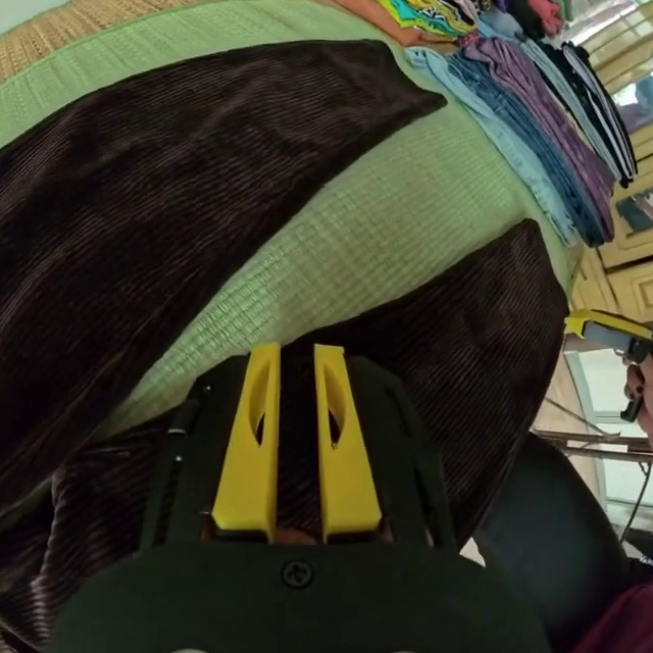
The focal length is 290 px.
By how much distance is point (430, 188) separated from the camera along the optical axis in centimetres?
37.3

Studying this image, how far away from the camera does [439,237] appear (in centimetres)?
35.8

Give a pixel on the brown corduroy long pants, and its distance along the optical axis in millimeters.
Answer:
(110, 197), 210 millimeters

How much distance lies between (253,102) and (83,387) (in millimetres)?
369

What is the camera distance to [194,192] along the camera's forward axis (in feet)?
0.795

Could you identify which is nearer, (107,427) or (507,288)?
(107,427)

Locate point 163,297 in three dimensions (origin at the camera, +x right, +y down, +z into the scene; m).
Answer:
(-0.135, -0.027, 0.216)

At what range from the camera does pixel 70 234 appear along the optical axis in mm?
189

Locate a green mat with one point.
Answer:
(375, 217)

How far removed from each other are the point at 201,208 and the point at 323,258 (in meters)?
0.129

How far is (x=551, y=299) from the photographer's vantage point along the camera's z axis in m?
0.417

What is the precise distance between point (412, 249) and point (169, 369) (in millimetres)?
293

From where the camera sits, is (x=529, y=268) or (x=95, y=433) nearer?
(x=95, y=433)

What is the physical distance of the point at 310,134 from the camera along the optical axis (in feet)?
1.027

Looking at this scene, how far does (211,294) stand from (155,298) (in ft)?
0.161

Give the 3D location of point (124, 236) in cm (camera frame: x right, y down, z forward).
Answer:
(-17.5, -8.5, 21.0)

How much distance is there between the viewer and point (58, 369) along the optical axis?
0.167 meters

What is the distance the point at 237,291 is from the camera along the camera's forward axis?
0.825ft

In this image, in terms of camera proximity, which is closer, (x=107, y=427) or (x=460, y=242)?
(x=107, y=427)
